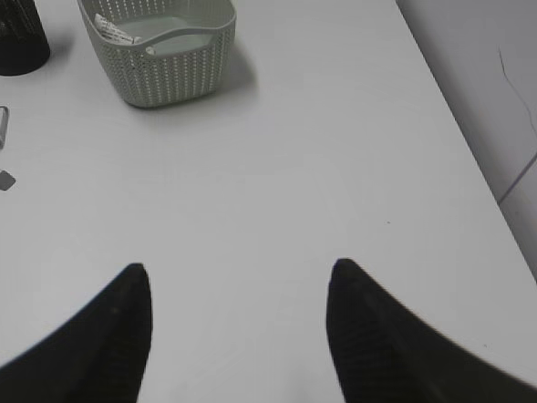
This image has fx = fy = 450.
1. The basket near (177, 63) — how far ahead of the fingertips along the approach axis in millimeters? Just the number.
365
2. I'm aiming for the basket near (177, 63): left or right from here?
left
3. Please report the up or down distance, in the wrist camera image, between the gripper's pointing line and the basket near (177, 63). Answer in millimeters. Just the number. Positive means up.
+14
